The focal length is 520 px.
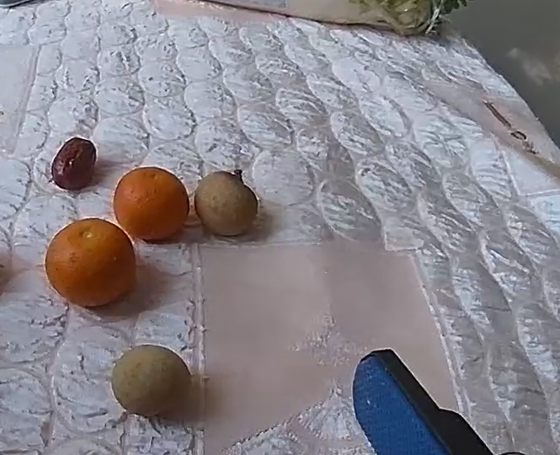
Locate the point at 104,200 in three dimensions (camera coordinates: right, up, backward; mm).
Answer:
(-81, 12, -233)

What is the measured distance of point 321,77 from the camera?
0.349 meters

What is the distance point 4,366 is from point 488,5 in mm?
988

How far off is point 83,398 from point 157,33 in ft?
0.980

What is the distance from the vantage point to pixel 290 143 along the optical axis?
0.292 meters

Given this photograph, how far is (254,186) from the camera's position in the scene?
0.258 m

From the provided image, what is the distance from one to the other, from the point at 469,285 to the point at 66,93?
0.254m

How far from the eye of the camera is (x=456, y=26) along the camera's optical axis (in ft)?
2.924

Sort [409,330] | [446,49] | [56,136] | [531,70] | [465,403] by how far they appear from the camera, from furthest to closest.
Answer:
[531,70] > [446,49] > [56,136] > [409,330] > [465,403]

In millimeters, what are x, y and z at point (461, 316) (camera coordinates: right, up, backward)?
(82, -39, -220)

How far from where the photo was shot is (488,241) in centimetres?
25.9

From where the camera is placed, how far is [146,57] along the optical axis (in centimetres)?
34.2

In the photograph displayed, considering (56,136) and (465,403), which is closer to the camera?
(465,403)

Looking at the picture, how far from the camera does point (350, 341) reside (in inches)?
7.95

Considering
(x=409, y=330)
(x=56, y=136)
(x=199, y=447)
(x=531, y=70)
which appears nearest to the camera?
(x=199, y=447)

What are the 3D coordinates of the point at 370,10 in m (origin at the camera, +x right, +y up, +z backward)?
(0.083, 0.175, -0.401)

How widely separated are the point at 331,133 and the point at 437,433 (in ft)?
0.778

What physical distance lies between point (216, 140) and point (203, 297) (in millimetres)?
107

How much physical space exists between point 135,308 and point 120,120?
13.2cm

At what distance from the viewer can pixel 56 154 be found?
0.770ft

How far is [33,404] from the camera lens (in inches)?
6.15

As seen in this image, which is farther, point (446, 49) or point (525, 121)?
point (446, 49)
